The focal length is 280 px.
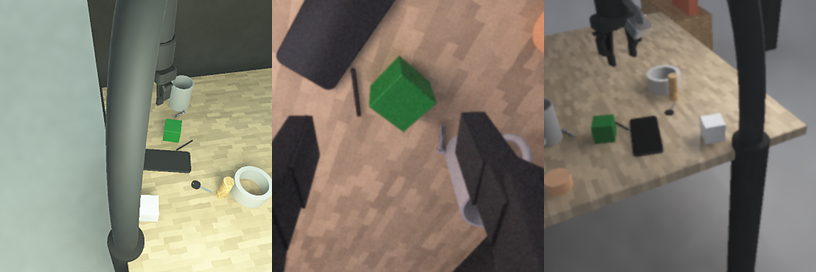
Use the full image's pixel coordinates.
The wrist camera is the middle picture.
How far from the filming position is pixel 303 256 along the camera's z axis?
55.3 centimetres

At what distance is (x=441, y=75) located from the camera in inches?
13.39

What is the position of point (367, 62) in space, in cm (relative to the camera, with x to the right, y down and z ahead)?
(-4.7, -8.6, 32.1)

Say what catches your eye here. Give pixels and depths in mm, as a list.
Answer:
- cube (401, 95): 293 mm
- bolt (441, 140): 388 mm
- phone (340, 11): 277 mm

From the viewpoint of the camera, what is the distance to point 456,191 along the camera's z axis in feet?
1.163

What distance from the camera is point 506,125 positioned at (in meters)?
0.395

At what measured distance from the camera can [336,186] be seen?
44.1 centimetres

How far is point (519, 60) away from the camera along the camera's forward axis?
0.337 m

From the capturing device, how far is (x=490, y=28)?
1.019 feet

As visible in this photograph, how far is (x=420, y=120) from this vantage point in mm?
378
